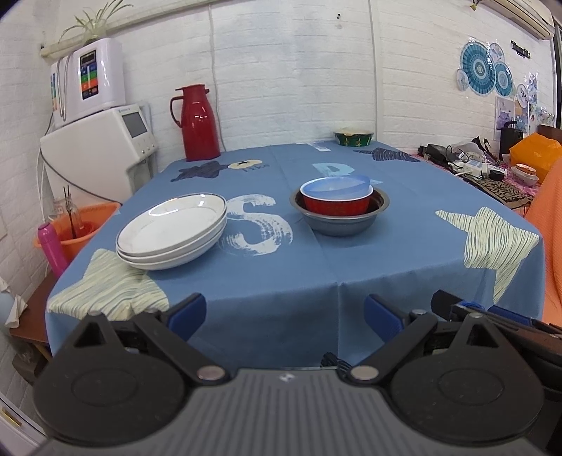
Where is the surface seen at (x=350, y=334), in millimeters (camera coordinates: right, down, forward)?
(76, 129, 309)

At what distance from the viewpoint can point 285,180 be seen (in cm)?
60.2

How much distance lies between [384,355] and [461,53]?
1532 mm

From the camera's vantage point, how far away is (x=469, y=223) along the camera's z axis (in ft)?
1.227

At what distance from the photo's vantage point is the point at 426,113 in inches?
41.07

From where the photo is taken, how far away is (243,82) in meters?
0.899

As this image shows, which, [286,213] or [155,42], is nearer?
[286,213]

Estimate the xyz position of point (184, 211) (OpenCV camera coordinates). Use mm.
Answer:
(-177, -35, 414)

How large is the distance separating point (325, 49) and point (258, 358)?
1.085m

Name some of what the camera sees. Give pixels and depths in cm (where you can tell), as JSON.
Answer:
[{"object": "grey metal basin", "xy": [339, 221], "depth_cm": 33.6}, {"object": "blue star-printed tablecloth", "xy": [298, 280], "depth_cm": 28.9}, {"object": "pale blue plastic bowl", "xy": [335, 187]}, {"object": "small green patterned bowl", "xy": [353, 137], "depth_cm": 91.1}]

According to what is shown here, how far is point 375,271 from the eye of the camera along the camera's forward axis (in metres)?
0.292

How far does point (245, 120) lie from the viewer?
97.5cm

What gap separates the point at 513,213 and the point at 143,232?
0.697m

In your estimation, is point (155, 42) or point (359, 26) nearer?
point (155, 42)

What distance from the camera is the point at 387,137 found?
1083 mm

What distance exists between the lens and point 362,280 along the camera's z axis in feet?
0.924

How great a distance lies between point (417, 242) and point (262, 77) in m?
0.892

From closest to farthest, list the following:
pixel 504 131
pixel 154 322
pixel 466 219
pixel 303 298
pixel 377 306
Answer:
pixel 154 322 → pixel 377 306 → pixel 303 298 → pixel 466 219 → pixel 504 131
